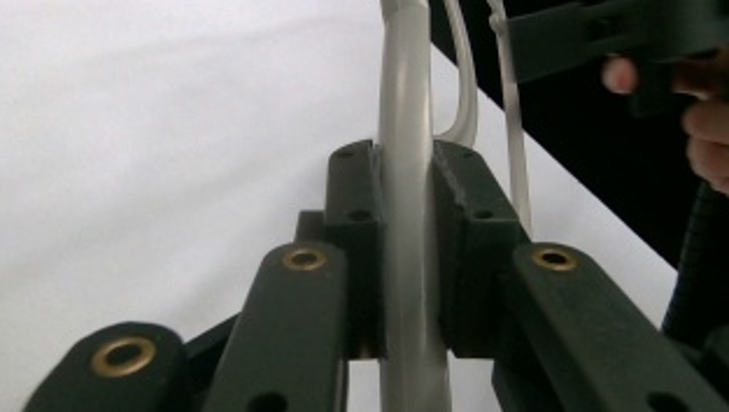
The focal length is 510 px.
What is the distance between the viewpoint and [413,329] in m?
0.089

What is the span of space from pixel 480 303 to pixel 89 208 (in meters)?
0.220

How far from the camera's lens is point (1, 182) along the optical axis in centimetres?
23.2

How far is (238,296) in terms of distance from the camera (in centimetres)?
25.2

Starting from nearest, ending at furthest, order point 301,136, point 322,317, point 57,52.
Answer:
point 322,317 < point 57,52 < point 301,136

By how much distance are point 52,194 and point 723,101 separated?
319 millimetres

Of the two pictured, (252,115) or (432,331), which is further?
(252,115)

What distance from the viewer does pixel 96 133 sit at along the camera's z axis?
0.899ft

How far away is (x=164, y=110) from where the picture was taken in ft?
1.008

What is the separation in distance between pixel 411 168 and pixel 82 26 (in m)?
0.299

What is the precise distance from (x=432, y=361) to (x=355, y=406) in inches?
6.84

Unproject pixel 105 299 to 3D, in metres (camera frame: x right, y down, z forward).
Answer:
(-0.113, 0.041, 0.220)

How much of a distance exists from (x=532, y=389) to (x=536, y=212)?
0.387 meters

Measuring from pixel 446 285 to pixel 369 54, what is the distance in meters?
0.407

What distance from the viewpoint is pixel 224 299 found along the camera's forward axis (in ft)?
0.812

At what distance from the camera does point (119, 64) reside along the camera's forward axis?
12.40 inches

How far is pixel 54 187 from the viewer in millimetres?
243

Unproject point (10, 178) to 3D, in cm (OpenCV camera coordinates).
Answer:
(-16.3, -1.3, 23.5)

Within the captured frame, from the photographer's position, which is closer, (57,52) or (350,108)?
(57,52)

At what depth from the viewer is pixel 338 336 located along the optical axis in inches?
2.42

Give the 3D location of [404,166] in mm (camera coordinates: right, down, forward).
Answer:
(8, -8, 107)

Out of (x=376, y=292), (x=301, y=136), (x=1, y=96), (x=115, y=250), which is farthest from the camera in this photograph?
(x=301, y=136)

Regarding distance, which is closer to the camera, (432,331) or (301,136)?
(432,331)
